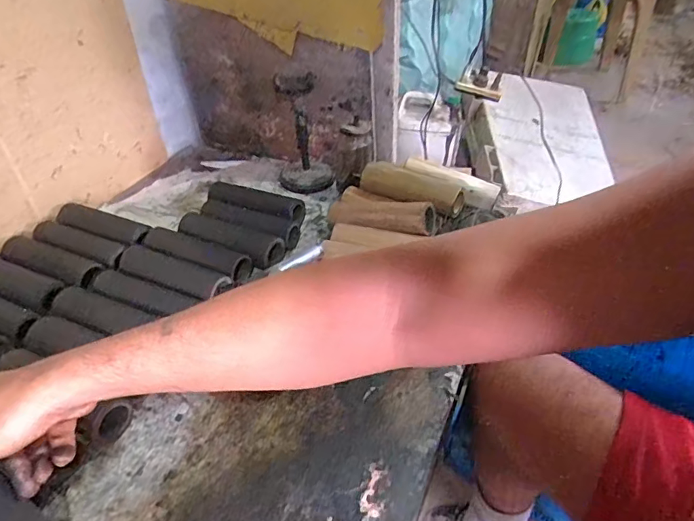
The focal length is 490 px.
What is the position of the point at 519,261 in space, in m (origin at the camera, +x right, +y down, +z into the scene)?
(0.097, 0.000, 0.276)

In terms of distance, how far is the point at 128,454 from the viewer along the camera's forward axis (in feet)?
1.80

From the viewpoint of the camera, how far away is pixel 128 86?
3.095 feet

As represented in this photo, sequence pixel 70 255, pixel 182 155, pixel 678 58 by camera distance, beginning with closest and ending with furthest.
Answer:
pixel 70 255 < pixel 182 155 < pixel 678 58

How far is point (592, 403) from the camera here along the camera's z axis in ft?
1.76

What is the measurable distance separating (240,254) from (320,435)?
0.32 metres

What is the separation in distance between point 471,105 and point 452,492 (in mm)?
901

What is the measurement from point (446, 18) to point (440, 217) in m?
0.95

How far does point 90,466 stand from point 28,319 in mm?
231

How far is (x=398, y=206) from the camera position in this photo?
761mm

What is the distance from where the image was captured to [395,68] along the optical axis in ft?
2.92

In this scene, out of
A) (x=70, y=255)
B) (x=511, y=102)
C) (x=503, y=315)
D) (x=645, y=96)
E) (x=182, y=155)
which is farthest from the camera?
(x=645, y=96)

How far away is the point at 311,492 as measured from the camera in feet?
1.66

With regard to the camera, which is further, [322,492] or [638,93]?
[638,93]

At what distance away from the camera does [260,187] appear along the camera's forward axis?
0.99 meters

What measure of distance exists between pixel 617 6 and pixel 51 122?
2.37 meters

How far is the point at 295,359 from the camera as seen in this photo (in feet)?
1.09

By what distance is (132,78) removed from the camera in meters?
0.95

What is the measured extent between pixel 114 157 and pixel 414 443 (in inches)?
30.41

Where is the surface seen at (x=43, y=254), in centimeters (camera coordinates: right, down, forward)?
(-46.9, -1.0, 75.9)

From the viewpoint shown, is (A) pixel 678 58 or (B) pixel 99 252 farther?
(A) pixel 678 58

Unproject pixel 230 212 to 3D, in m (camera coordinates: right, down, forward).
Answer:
(-0.197, -0.081, 0.835)

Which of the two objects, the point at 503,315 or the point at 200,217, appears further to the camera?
the point at 200,217
